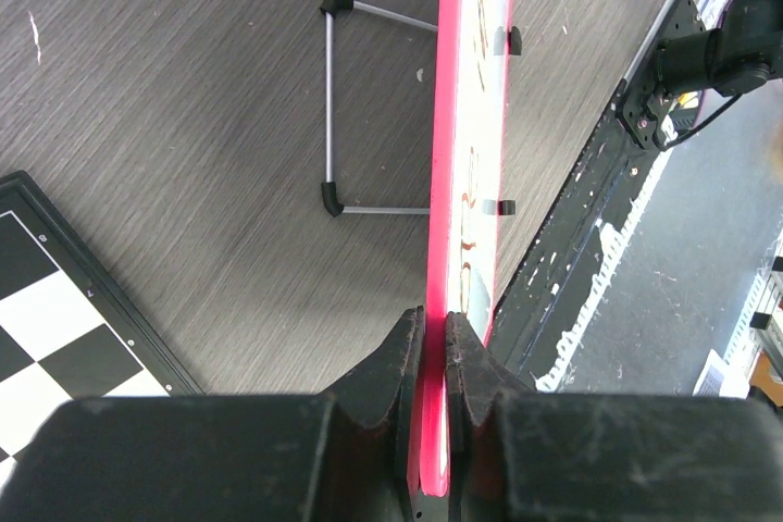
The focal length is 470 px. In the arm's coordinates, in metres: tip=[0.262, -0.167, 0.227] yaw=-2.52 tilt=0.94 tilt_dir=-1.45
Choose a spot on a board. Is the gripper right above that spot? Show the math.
Board: at (69, 345)
Spot straight below the gripper: (265, 268)
Error right in the image ≈ -0.110 m
Error up in the image ≈ -0.035 m
Image right, in the arm's axes = (cos(yaw), sin(yaw)) = (cos(-2.52), sin(-2.52)) = (-0.813, -0.582)
Image up, in the arm's axes = (-sin(yaw), cos(yaw)) = (0.582, -0.813)
Move = error right × image right + error up × image up = -0.110 × (-0.813, -0.582) + (-0.035) × (0.582, -0.813) = (0.069, 0.092) m
New position = tip + move = (0.262, -0.167) + (0.069, 0.092) = (0.331, -0.075) m
Distance to move = √(0.069² + 0.092²) = 0.115 m
Lined up (within 0.02 m)? 0.115 ≥ 0.02, so no
